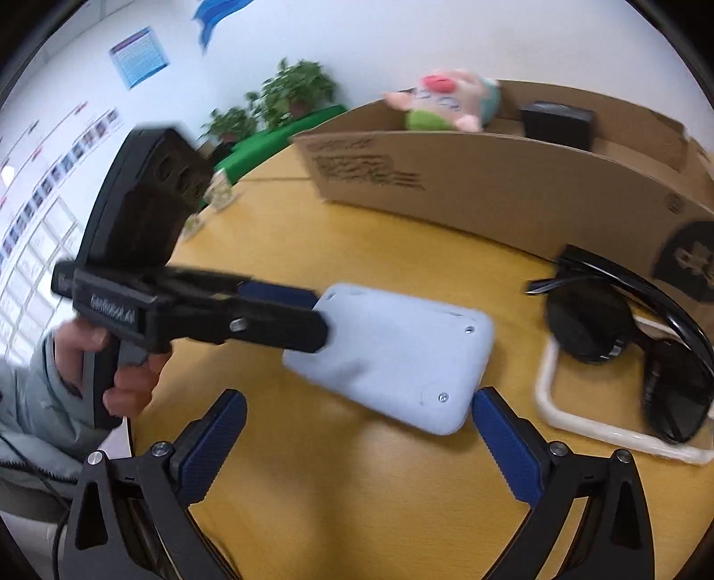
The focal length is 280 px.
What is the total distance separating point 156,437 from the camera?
0.17 metres

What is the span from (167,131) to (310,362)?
0.14 metres

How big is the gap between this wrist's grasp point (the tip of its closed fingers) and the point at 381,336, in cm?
2.6

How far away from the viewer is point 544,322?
0.13 metres

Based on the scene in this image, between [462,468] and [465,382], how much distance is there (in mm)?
40

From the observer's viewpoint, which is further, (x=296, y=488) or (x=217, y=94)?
(x=217, y=94)

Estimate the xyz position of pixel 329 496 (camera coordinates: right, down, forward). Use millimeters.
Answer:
(-14, 91, 112)

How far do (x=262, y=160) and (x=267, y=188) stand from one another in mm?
718

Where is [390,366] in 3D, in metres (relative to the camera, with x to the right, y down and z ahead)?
(0.015, 0.026, 0.123)

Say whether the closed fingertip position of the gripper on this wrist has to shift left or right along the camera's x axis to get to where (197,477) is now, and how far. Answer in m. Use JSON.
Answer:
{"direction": "left", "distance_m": 0.050}

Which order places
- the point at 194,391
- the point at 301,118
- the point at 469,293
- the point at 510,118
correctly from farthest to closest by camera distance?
the point at 301,118 → the point at 510,118 → the point at 194,391 → the point at 469,293

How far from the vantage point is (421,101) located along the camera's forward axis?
259 millimetres

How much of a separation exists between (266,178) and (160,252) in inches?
17.36

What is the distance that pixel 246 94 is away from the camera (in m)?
0.96

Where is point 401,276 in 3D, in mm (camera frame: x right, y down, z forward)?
(31, -23, 190)

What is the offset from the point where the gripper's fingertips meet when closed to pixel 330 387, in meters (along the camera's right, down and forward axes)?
(-0.014, 0.002, 0.004)

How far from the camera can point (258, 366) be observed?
0.599 ft

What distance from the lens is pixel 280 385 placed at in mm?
165

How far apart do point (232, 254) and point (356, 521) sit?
1.048ft

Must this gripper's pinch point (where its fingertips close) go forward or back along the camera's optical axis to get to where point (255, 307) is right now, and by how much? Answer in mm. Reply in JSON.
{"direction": "back", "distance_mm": 25}

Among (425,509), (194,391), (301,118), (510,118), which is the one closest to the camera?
(425,509)

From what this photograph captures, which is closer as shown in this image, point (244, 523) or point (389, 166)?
point (244, 523)

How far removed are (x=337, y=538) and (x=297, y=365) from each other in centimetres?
9.4

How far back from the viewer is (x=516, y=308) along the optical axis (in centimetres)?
14.1

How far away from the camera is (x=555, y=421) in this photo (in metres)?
0.09

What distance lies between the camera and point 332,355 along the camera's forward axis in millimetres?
139

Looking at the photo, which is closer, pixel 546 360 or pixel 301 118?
pixel 546 360
